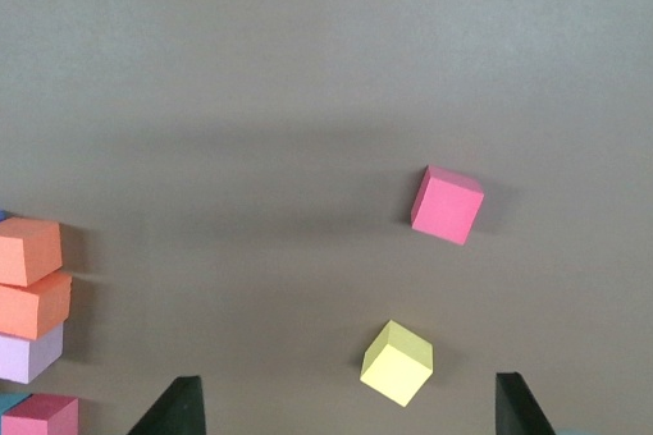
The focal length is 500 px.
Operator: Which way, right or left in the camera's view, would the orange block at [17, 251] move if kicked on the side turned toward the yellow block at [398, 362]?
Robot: Left.
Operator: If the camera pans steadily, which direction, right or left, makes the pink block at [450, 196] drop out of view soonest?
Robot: Left.
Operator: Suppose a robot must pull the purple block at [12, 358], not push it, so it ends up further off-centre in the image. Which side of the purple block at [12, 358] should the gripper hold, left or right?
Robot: Left.
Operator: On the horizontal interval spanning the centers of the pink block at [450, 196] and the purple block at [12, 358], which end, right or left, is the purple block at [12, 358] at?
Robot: Left.
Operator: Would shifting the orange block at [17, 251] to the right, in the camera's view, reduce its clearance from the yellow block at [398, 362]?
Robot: Yes.
